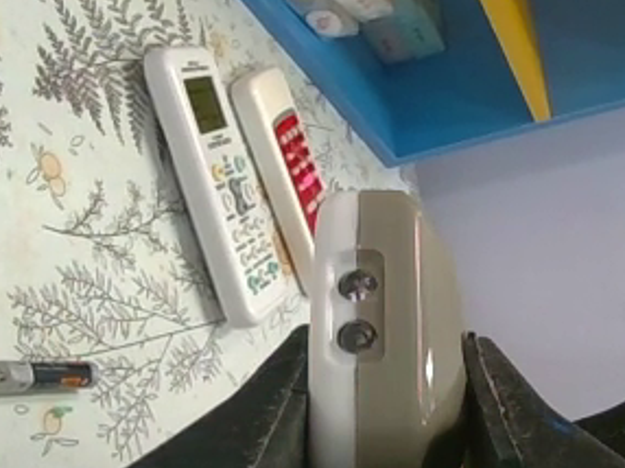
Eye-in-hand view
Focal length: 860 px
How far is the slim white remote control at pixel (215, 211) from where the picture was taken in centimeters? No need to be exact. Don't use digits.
Thirty-nine centimetres

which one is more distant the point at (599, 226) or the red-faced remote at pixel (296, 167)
The point at (599, 226)

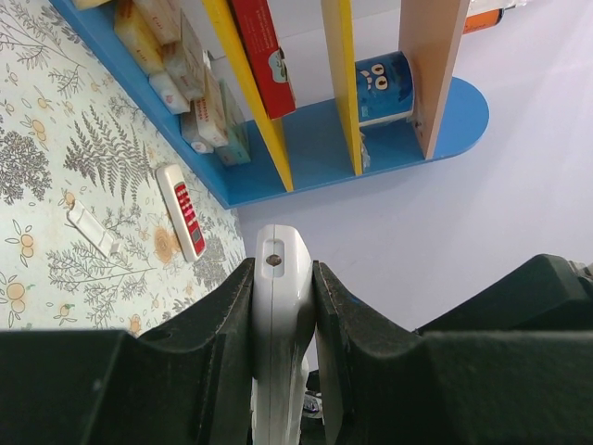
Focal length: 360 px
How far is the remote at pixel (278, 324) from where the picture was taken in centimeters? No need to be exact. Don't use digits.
Eleven centimetres

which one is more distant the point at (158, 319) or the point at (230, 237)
The point at (230, 237)

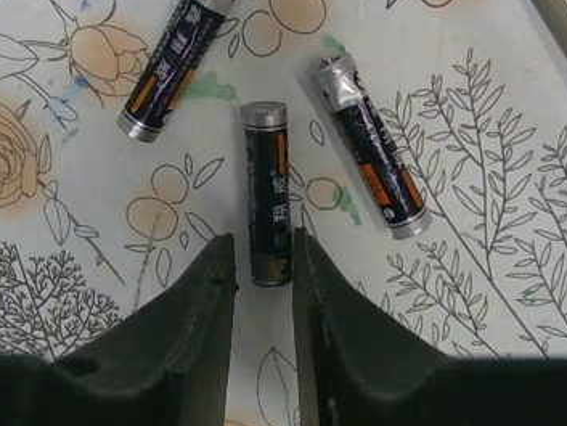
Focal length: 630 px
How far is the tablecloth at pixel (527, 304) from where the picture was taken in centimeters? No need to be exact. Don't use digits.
Fifteen centimetres

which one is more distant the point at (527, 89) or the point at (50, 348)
The point at (50, 348)

